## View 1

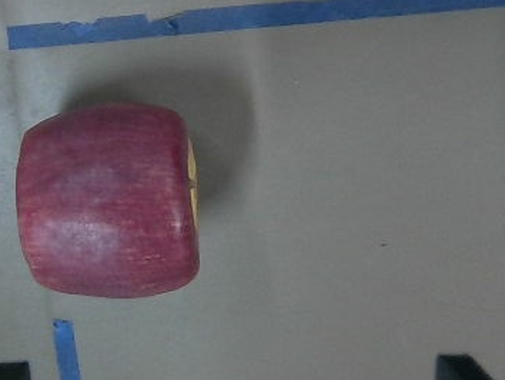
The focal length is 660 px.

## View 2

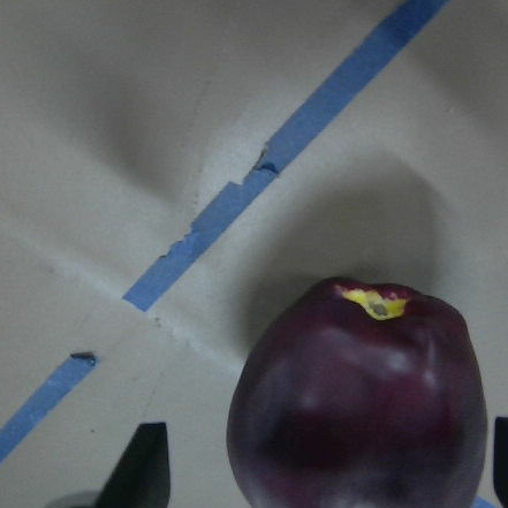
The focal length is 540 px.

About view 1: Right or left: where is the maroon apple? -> left
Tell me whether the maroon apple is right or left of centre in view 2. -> right
